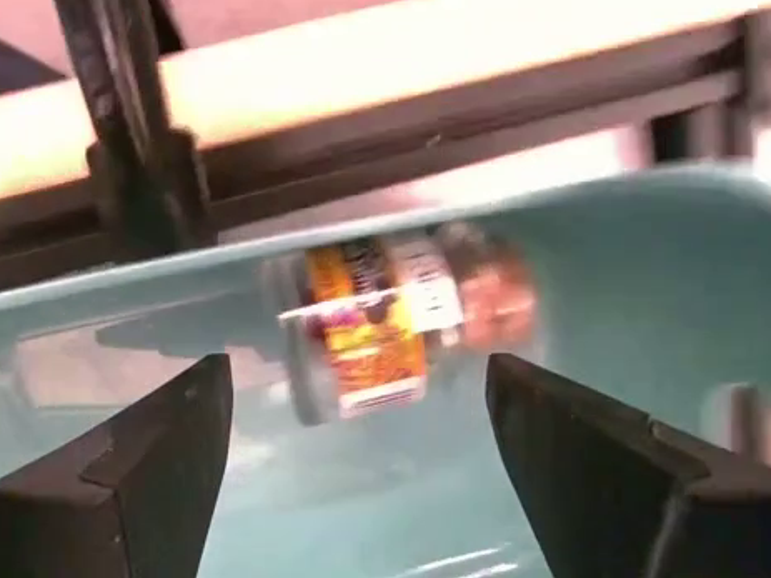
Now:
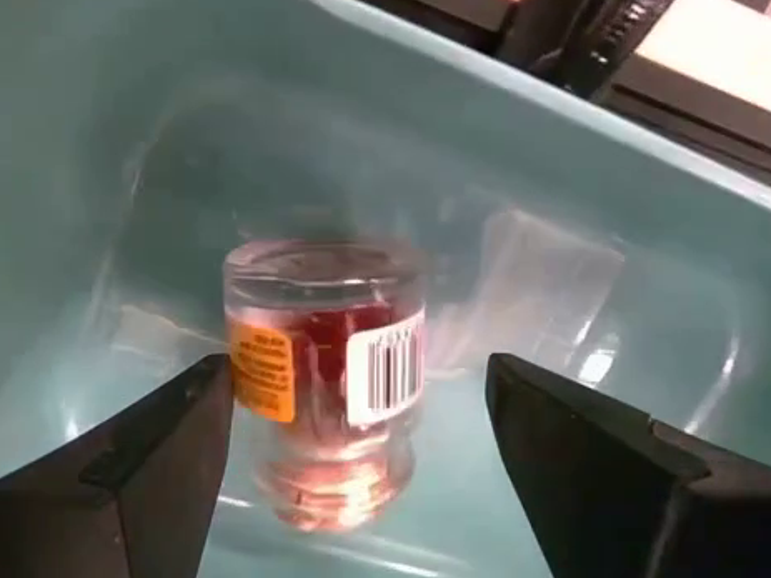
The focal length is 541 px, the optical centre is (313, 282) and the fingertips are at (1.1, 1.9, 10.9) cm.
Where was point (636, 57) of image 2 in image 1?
[207, 149]
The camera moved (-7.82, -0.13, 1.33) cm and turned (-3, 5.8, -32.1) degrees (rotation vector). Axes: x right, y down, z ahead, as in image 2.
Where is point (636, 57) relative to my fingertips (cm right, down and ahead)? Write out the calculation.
Match in image 1: (207, 149)
Lens distortion: small
With the camera's turn undone = (207, 149) rotated by (3, -5.8, 32.1) degrees = (248, 65)
Disparity in x = 248 - 636 = -388 px
Pixels from centre = 248 - 313 = -65 px
Depth = (focal length * move right - pixels from centre * move ahead) / disparity = (541 * (-7.82) - (-65) * 1.33) / (-388) = (-4230.62 - (-86.45)) / (-388) = -4144.17 / (-388) = 10.7 cm
Right of the camera = (x - centre x) * depth / focal length = (636 - 313) * 10.7 / 541 = 6.4 cm
Down from the camera = (y - centre y) * depth / focal length = (57 - 282) * 10.7 / 541 = -4.5 cm
Offset = (right, down, depth) - fingertips = (6.4, -4.5, 10.7) - (1.1, 1.9, 10.9) = (5.3, -6.4, -0.2) cm
Between the fingers? no
